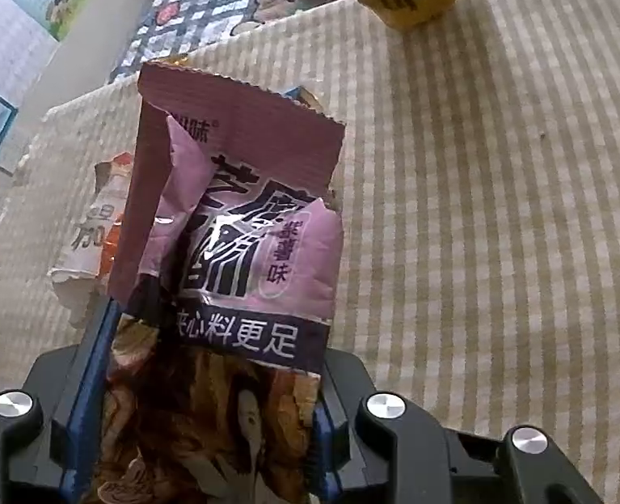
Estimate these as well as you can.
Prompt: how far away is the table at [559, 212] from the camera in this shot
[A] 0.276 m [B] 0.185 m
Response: [B]

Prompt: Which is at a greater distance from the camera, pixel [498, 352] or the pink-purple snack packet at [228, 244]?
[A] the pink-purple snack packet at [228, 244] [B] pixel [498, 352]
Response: [B]

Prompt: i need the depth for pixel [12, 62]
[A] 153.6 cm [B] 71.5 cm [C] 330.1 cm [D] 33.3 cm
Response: [A]

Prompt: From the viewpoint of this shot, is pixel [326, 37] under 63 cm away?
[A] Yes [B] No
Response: [A]

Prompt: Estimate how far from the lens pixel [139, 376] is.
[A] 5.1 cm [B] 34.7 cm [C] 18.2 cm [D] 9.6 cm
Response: [D]

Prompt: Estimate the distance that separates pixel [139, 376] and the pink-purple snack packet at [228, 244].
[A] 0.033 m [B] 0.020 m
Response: [A]

